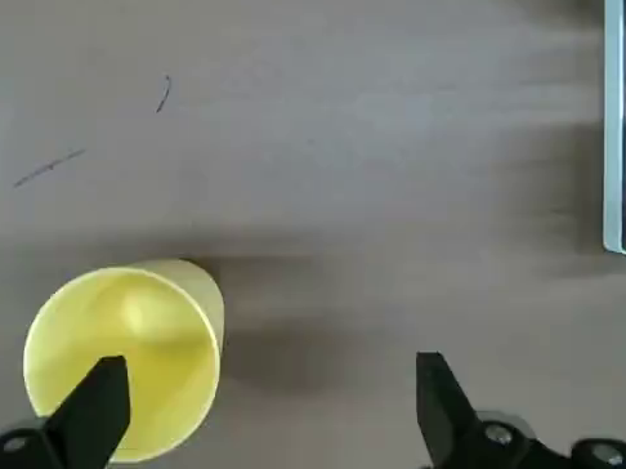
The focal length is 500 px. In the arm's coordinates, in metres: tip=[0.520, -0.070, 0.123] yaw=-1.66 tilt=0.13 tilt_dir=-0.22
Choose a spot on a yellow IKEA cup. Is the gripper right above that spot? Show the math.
Yellow IKEA cup: at (155, 315)
Spot straight below the gripper: (286, 285)
Gap right in the image ≈ -0.068 m
Gap up in the image ≈ -0.012 m
Image right, in the arm's axes = (cos(yaw), sin(yaw)) = (cos(-1.66), sin(-1.66)) = (-0.089, -0.996)
Image up, in the arm's axes = (-sin(yaw), cos(yaw)) = (0.996, -0.089)
Move = gap right × image right + gap up × image up = -0.068 × (-0.089, -0.996) + (-0.012) × (0.996, -0.089) = (-0.006, 0.069) m
New position = tip + move = (0.520, -0.070) + (-0.006, 0.069) = (0.514, -0.001) m
Distance to move = √((-0.006)² + 0.069²) = 0.069 m
Lined up (within 0.02 m)? 0.069 ≥ 0.02, so no
